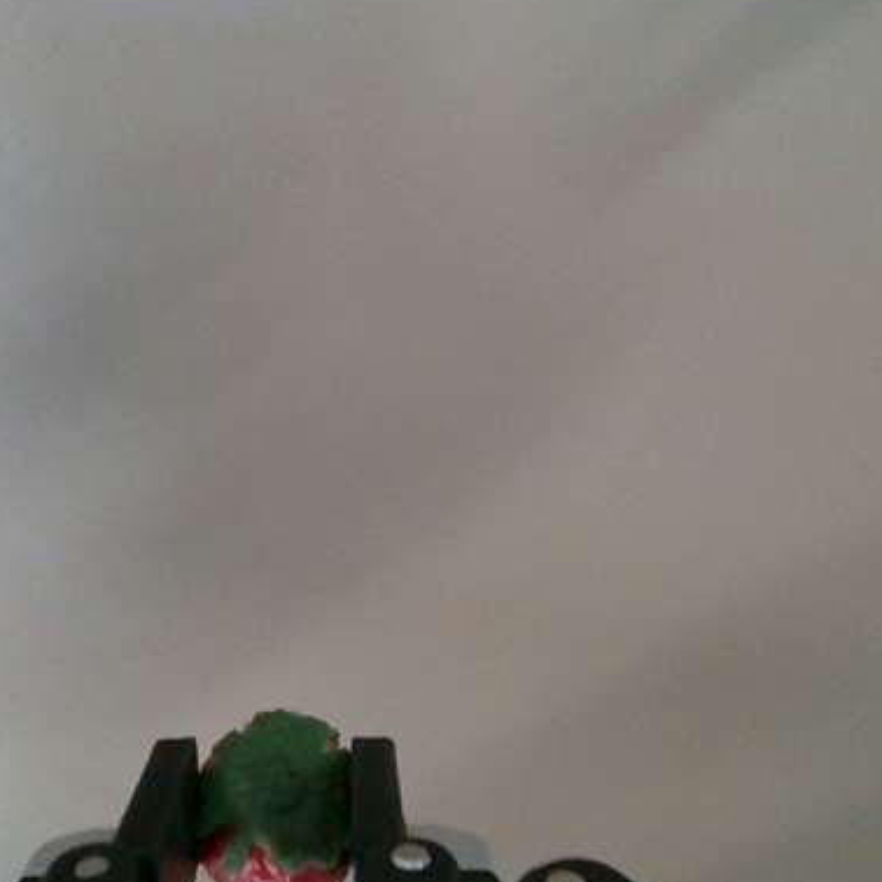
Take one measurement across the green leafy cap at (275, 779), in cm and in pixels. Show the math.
Physical size ~ 2.6 cm
Opposite edges: (275, 710), (275, 864)
Apparent size = 864 - 710 = 154 px
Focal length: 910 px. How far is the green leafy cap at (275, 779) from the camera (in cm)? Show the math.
Distance = focal length * physical size / apparent size = 910 * 2.6 / 154 = 15.4 cm
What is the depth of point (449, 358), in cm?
33.9
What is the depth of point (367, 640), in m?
0.425
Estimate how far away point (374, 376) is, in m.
0.344
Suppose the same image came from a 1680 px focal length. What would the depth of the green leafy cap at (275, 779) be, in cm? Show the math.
Distance = focal length * physical size / apparent size = 1680 * 2.6 / 154 = 28.4 cm
